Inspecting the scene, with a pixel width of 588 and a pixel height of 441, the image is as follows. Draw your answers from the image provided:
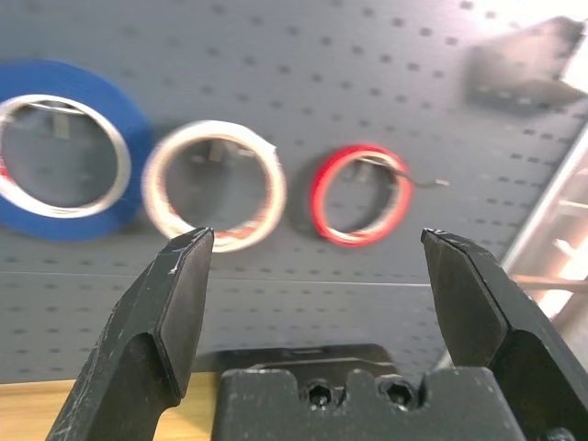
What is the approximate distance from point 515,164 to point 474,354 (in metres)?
0.33

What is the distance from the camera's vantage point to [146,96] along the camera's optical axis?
0.787 ft

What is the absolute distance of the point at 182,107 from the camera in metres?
0.25

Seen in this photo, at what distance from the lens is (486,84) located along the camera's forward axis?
30.3 centimetres

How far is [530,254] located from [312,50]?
1.162ft

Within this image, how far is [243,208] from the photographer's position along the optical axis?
11.74 inches

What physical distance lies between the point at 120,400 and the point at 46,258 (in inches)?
9.71

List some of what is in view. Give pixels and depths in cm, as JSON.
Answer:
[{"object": "white tape roll", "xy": [153, 183], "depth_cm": 23.0}]

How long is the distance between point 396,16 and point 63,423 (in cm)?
28.8

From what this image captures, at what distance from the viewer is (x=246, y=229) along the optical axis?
0.26m

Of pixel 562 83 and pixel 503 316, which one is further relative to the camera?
pixel 562 83

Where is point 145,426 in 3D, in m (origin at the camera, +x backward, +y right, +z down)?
(-0.085, -0.034, 0.049)

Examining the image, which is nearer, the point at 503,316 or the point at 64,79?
the point at 503,316

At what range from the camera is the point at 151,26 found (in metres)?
0.22

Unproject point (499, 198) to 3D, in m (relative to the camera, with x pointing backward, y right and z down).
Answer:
(-0.371, 0.213, -0.019)

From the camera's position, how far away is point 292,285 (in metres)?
0.35

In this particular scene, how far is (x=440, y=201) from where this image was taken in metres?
0.35

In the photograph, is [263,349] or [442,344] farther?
[442,344]
